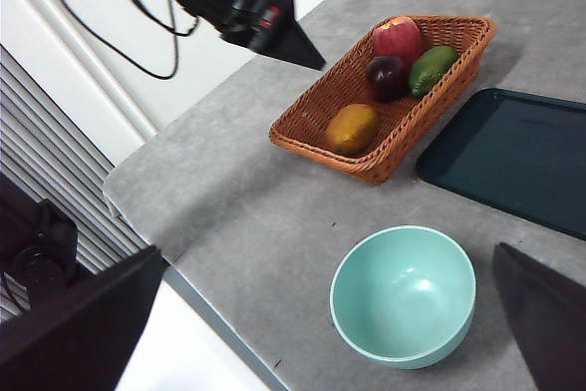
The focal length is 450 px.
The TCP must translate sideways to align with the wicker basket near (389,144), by 0.07 meters to the right.
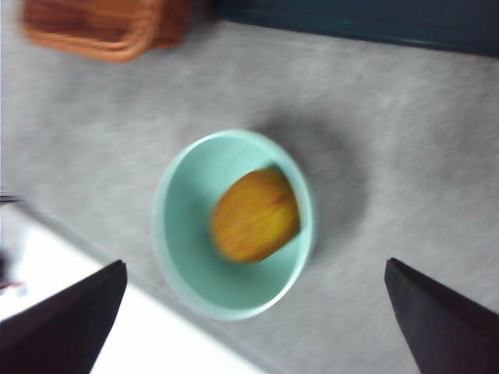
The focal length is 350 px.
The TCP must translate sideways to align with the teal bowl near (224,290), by 0.02 meters to the left.
